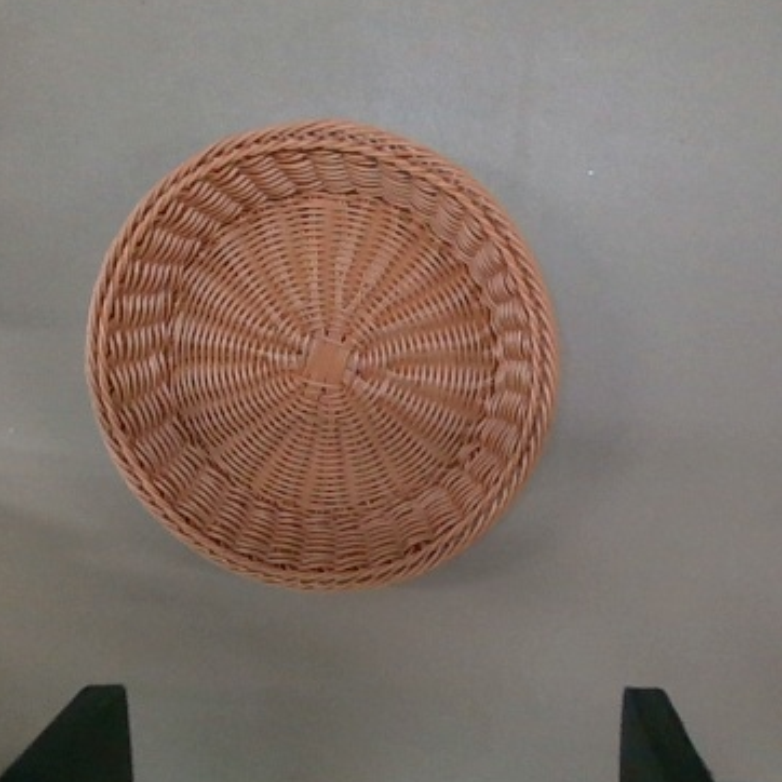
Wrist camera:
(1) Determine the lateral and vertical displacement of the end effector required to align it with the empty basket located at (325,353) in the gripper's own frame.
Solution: 0.065 m to the left, then 0.038 m up
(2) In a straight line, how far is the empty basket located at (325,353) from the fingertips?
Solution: ~0.415 m
